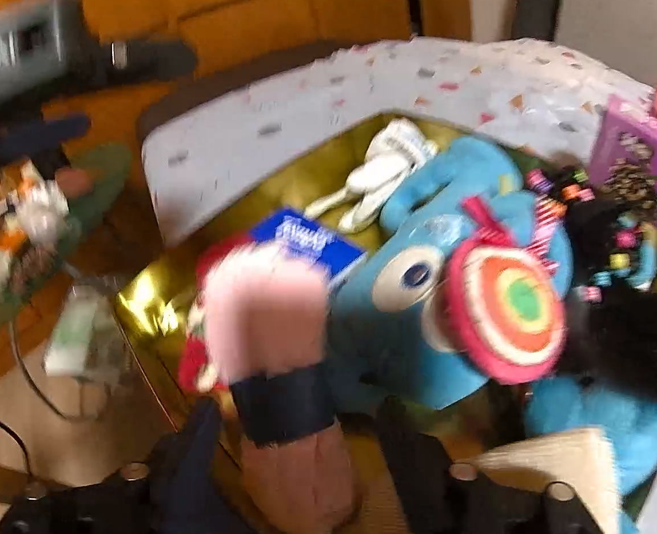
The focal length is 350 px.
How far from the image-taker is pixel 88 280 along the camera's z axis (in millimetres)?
658

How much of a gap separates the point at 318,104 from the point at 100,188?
0.36 metres

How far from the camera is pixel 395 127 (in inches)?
10.88

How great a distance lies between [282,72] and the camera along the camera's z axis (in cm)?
61.2

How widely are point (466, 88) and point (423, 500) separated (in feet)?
1.66

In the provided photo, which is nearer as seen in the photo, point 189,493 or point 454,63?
point 189,493

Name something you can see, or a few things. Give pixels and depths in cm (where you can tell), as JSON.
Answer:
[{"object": "tray", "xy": [146, 303], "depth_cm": 22.8}, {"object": "dark cuff", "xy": [285, 405]}, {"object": "bear", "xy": [419, 275]}, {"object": "round striped lollipop toy", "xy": [505, 315]}]

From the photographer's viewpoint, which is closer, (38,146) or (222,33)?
(38,146)

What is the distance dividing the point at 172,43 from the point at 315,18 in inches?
39.27

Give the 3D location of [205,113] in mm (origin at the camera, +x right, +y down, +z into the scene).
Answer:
(-198, -264, 525)

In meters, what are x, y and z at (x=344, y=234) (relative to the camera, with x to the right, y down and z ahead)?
(0.012, -0.024, 0.259)

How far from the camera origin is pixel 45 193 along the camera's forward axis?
1.358 feet

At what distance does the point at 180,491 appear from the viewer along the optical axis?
0.07 metres

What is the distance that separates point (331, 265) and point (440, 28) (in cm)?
134.6

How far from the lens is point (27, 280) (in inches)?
14.13

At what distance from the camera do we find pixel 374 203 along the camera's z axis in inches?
9.97

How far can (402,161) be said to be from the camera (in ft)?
0.87

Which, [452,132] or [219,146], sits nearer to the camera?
[452,132]
